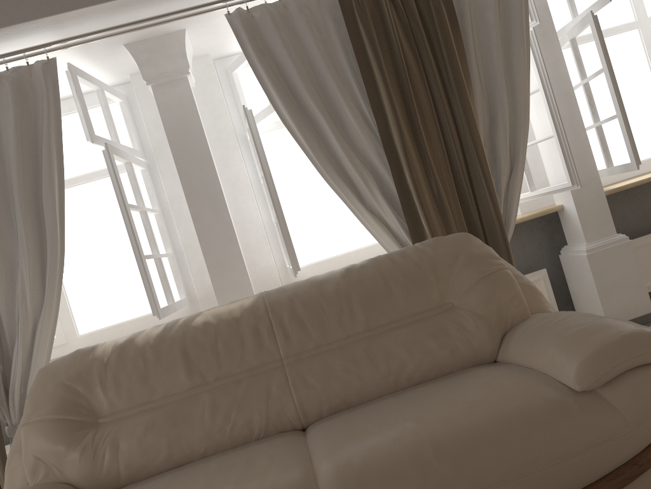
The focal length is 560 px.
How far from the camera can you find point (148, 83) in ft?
9.86

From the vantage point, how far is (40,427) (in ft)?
5.98

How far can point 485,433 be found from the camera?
4.66 ft

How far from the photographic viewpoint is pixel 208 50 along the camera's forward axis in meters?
3.37

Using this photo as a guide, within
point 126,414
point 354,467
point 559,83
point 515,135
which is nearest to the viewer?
point 354,467

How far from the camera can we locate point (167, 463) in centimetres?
181

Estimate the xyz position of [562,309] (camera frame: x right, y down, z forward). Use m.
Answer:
(1.54, 0.42, 3.64)

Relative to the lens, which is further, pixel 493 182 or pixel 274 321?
pixel 493 182

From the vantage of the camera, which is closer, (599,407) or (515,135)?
(599,407)

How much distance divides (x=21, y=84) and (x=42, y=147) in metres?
0.30

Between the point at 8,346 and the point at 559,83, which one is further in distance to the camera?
the point at 559,83

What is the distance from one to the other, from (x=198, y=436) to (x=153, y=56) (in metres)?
2.06

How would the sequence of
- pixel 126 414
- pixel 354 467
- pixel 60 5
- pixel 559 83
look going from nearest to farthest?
pixel 354 467 < pixel 126 414 < pixel 60 5 < pixel 559 83

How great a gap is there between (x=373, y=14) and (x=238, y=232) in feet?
4.80

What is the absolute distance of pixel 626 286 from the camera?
10.7 feet

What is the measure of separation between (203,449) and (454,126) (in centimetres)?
189

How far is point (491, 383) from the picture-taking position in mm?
1643

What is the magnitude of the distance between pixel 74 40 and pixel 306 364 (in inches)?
72.6

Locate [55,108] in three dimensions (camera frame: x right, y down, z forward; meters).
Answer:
(-1.26, -0.63, 2.63)

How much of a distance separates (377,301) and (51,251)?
158 cm

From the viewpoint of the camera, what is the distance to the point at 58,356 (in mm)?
3391

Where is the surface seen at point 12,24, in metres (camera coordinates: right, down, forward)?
(-1.36, -0.95, 2.44)

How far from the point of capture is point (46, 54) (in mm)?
2797
